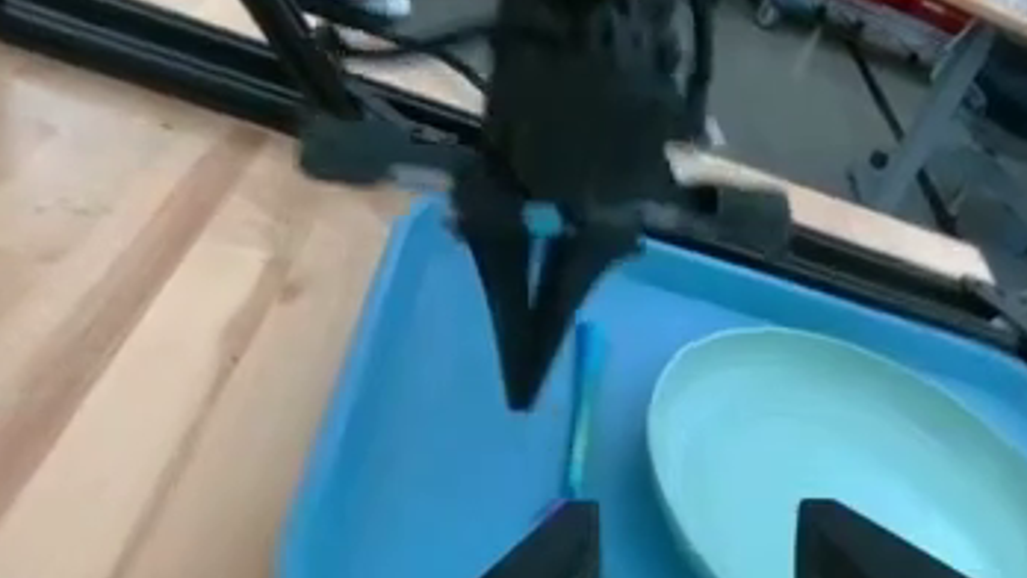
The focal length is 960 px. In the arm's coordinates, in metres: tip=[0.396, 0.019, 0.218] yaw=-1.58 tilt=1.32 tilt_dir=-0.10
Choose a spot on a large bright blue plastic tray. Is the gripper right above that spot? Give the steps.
Large bright blue plastic tray: pixel (432, 476)
Spot straight below the gripper: below the image
Gap right in the image ≈ -0.016 m
Gap up in the image ≈ 0.221 m
Image right, in the arm's axes = (cos(yaw), sin(yaw)) = (cos(-1.58), sin(-1.58)) = (-0.009, -1.000)
Image up, in the arm's axes = (-sin(yaw), cos(yaw)) = (1.000, -0.009)
Move = gap right · image right + gap up · image up = -0.016 · (-0.009, -1.000) + 0.221 · (1.000, -0.009) = (0.221, 0.014) m
New position = tip + move = (0.396, 0.019) + (0.221, 0.014) = (0.617, 0.033) m
Length of the move = √(0.221² + 0.014²) = 0.221 m
Lined up (within 0.02 m)? 0.221 ≥ 0.02, so no
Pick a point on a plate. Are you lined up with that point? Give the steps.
Plate: pixel (792, 423)
Spot straight below the gripper: below the image
Gap right in the image ≈ 0.163 m
Gap up in the image ≈ 0.320 m
Image right, in the arm's axes = (cos(yaw), sin(yaw)) = (cos(-1.58), sin(-1.58)) = (-0.009, -1.000)
Image up, in the arm's axes = (-sin(yaw), cos(yaw)) = (1.000, -0.009)
Move = gap right · image right + gap up · image up = 0.163 · (-0.009, -1.000) + 0.320 · (1.000, -0.009) = (0.319, -0.166) m
New position = tip + move = (0.396, 0.019) + (0.319, -0.166) = (0.715, -0.147) m
Length of the move = √(0.319² + (-0.166)²) = 0.360 m
Lined up (within 0.02 m)? 0.360 ≥ 0.02, so no
